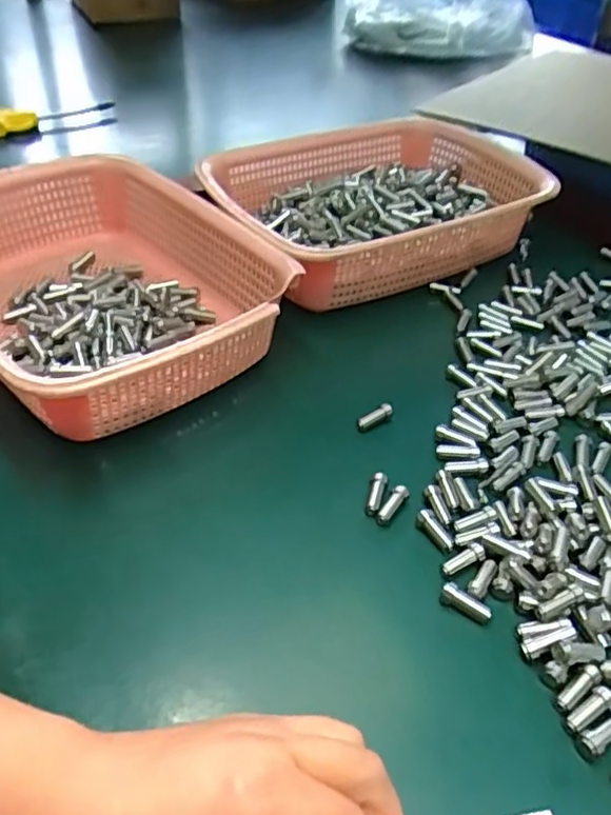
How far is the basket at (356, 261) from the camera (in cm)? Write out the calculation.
Edge pixels: (197, 164), (560, 189)
Actual size ~ 33.7 cm
Apparent size = sqrt((560 - 197)**2 + (189 - 164)**2) = 364 px
Focal length ~ 650 px
Depth = focal length * actual size / apparent size = 650 * 33.7 / 364 = 60.2 cm
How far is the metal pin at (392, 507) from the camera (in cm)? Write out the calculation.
Edge pixels: (405, 486), (380, 525)
Actual size ~ 2.7 cm
Apparent size = sqrt((405 - 380)**2 + (525 - 486)**2) = 46 px
Depth = focal length * actual size / apparent size = 650 * 2.7 / 46 = 38.2 cm
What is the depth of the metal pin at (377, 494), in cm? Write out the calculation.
Edge pixels: (382, 472), (368, 516)
Actual size ~ 2.8 cm
Apparent size = sqrt((382 - 368)**2 + (516 - 472)**2) = 46 px
Depth = focal length * actual size / apparent size = 650 * 2.8 / 46 = 39.6 cm
